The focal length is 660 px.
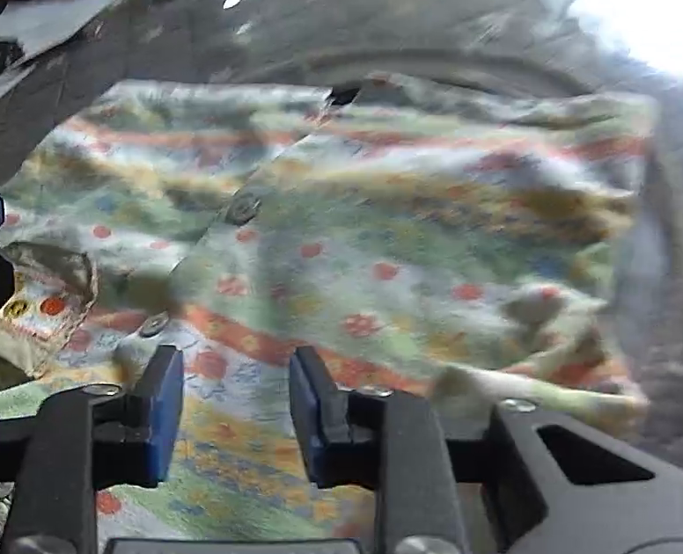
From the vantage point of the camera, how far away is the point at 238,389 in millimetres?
232

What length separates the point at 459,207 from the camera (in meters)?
0.28

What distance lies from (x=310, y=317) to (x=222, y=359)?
3.7cm

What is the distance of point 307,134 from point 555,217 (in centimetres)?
14.3

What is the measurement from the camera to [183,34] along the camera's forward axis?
1.579 ft

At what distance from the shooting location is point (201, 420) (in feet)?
0.74

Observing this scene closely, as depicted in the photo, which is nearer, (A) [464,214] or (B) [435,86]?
(A) [464,214]

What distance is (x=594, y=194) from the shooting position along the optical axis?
25.5 centimetres

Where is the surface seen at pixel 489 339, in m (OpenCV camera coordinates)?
(0.053, 0.023, 0.227)

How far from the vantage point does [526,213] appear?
26.3cm

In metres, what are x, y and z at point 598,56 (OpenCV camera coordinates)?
(0.146, -0.116, 0.328)

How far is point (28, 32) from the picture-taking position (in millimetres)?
598

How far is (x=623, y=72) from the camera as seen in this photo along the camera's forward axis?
31.4 centimetres

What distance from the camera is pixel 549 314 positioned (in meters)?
0.23

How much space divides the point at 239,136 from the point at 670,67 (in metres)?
0.24

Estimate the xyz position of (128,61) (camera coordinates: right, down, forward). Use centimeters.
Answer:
(-16.4, -16.8, 47.2)

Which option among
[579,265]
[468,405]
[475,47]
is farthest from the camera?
[475,47]

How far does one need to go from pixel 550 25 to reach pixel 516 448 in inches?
13.60

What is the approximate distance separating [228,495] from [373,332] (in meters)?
0.08

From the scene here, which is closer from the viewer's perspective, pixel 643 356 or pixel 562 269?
pixel 643 356

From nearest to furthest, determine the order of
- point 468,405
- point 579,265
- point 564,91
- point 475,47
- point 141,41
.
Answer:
point 468,405
point 579,265
point 564,91
point 475,47
point 141,41

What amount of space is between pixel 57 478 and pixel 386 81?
1.040 feet
